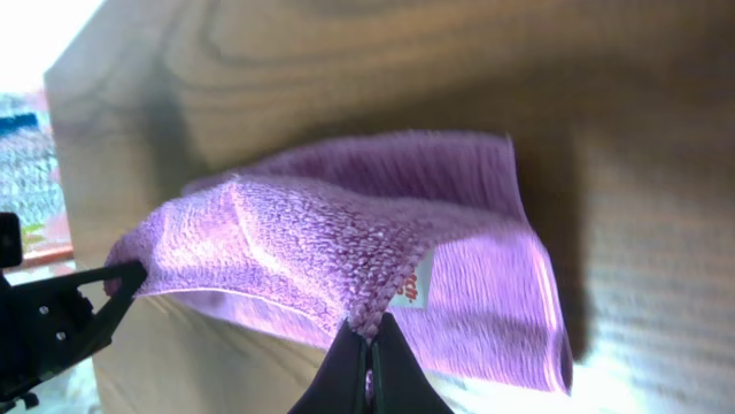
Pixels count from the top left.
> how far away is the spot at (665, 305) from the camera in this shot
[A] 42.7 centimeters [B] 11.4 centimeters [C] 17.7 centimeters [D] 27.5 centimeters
[B] 11.4 centimeters
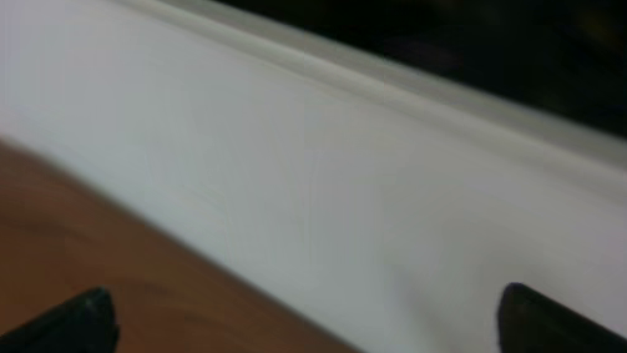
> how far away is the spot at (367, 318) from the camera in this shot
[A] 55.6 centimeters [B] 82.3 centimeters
[A] 55.6 centimeters
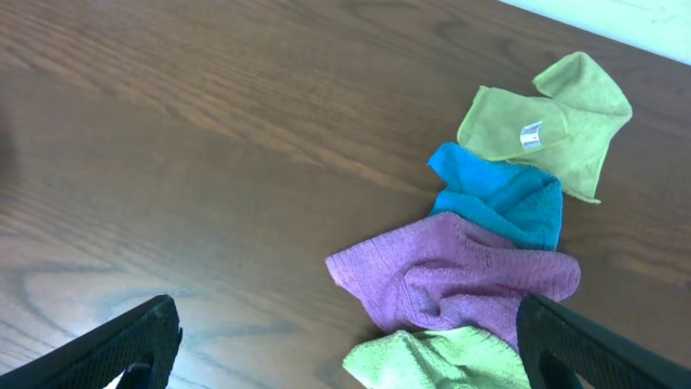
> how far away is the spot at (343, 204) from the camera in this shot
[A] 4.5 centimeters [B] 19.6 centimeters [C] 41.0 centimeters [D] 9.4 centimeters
[C] 41.0 centimeters
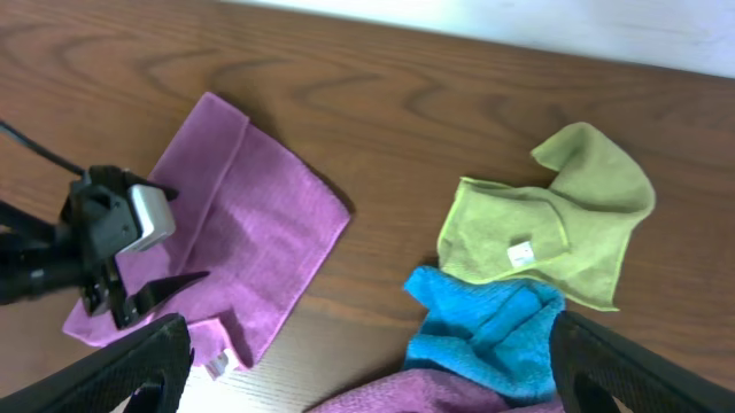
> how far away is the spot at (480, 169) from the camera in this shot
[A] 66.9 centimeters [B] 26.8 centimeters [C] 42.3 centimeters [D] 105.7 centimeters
[C] 42.3 centimeters
